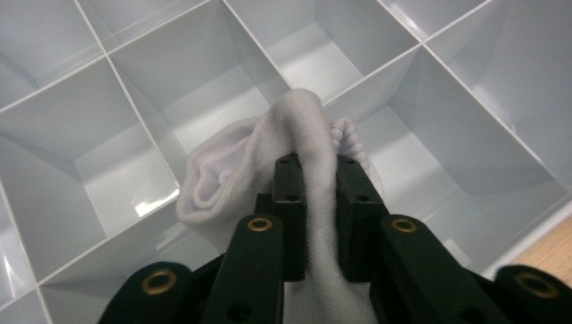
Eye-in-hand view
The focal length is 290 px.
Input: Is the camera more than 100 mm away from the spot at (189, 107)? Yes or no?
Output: Yes.
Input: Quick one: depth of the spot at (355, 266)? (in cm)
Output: 8.0 cm.
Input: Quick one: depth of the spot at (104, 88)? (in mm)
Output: 244 mm.
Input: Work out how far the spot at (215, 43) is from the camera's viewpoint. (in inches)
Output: 10.6 in.
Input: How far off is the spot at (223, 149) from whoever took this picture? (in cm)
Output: 16.1 cm.
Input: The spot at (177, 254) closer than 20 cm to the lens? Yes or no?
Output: No.
